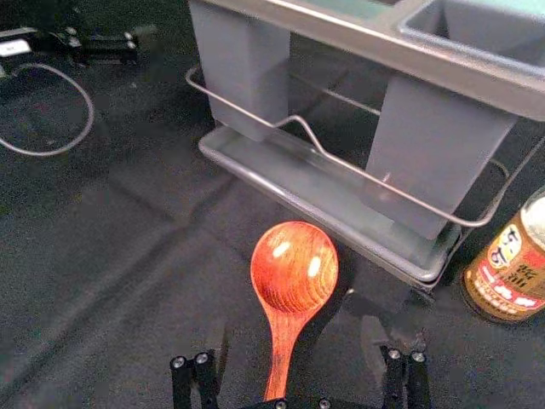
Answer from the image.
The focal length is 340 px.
Which is further off, the point at (338, 243) or the point at (473, 115)? Reply in plain English.
=> The more distant is the point at (338, 243).
Please determine how far apart the point at (213, 296) and the point at (468, 210) are. Answer in centimetres. Reply in plain English.
=> Roughly 22.8 cm.
How far from the camera would you say the point at (373, 236) is in centimetres? Reply in plain English.
=> The depth is 25.8 cm.
Range to the point at (163, 111) in centimetres? Reply in plain English.
=> About 37.1 cm.
Estimate how far the point at (338, 243) lies from the point at (373, 236) in the physical scene. Answer in centimetres. Reply in plain English.
=> Looks like 2.8 cm.
